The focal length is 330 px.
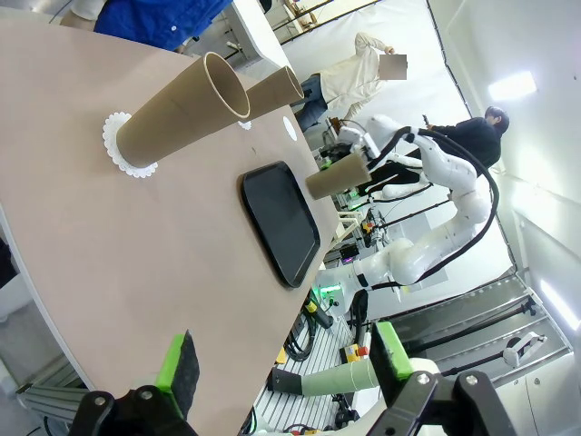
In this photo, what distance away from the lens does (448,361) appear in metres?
3.33

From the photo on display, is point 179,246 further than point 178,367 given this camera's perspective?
Yes

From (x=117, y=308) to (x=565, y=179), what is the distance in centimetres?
339.0

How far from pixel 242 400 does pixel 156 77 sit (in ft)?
1.73

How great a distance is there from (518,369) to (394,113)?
2.99m

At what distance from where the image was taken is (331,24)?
2739 mm

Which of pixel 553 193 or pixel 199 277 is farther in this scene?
pixel 553 193

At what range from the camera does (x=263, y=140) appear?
0.85 metres

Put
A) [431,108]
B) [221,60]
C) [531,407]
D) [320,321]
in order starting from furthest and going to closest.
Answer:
[431,108], [531,407], [320,321], [221,60]

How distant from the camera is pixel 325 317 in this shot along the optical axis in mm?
1085

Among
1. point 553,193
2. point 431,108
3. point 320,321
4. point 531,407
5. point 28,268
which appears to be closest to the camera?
point 28,268

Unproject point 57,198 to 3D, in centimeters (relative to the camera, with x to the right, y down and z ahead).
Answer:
(-22.8, -2.3, 26.9)

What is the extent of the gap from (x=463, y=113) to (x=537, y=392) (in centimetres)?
298.8

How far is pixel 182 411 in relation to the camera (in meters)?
0.10

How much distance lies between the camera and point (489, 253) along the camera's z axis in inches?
129.93

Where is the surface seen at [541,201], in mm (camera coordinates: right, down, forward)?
(2763, -223, 2843)

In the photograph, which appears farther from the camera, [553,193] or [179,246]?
[553,193]

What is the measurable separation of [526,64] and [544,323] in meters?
2.73

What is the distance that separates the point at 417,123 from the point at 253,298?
3.27m

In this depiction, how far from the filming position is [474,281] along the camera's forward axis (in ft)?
11.22

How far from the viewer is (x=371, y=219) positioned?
306.0 cm

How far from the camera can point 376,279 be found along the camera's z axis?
1.17 meters

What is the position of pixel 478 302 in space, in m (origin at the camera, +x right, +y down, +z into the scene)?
(2.563, 1.083, 3.838)
